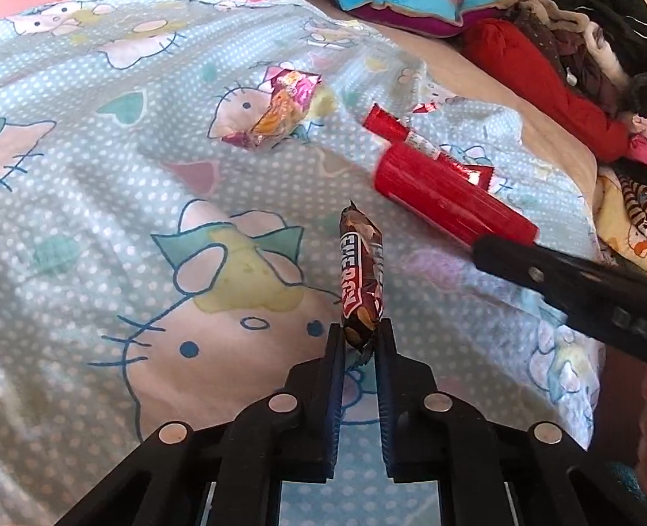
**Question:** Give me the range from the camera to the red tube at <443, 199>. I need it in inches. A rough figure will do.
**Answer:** 7 inches

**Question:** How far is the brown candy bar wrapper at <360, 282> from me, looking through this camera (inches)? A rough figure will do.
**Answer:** 5 inches

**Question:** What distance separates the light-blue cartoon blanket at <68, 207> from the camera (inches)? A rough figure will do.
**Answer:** 5 inches

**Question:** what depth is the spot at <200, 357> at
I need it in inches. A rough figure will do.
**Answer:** 4 inches

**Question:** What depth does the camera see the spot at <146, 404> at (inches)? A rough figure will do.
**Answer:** 4 inches

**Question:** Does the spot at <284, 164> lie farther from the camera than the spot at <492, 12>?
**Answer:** No

